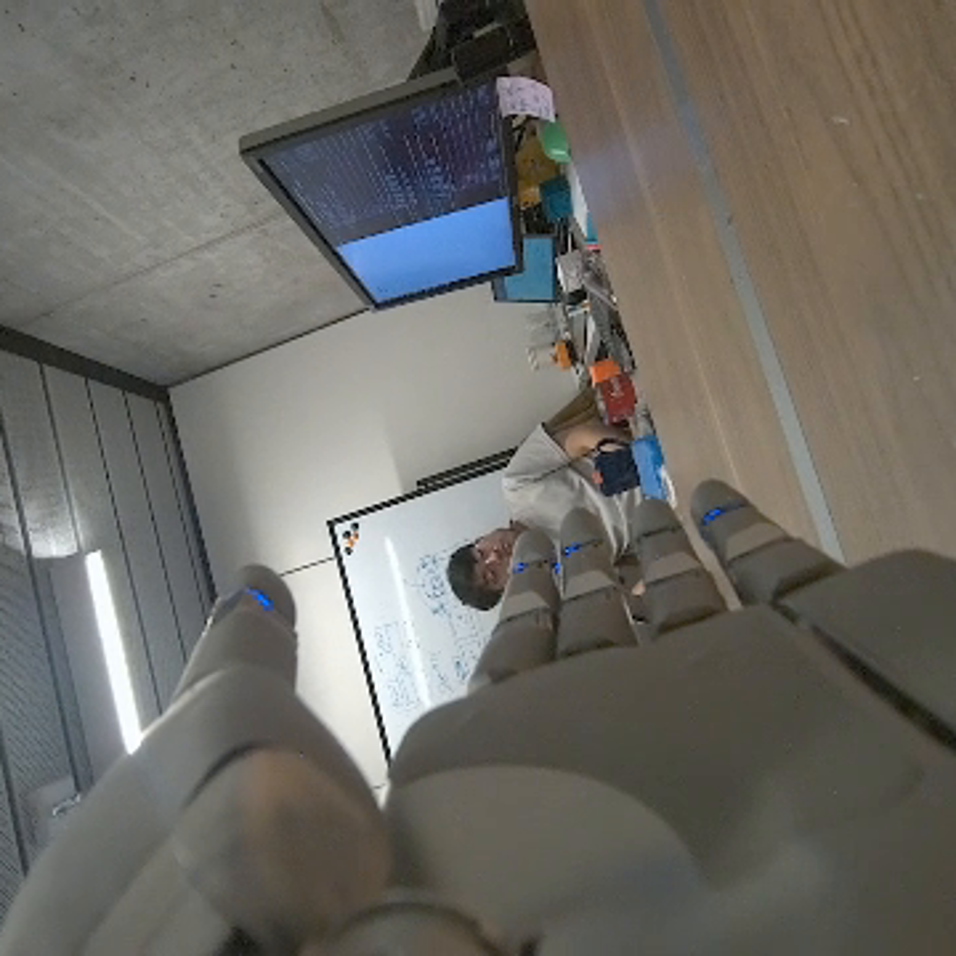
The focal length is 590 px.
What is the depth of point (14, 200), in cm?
138.4
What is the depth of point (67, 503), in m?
1.89
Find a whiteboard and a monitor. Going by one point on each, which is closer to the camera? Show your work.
Whiteboard: pixel (423, 636), depth ≈ 206.0 cm
Monitor: pixel (389, 171), depth ≈ 90.4 cm
Depths: 90.4 < 206.0
Answer: monitor
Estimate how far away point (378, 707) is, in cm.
208.2
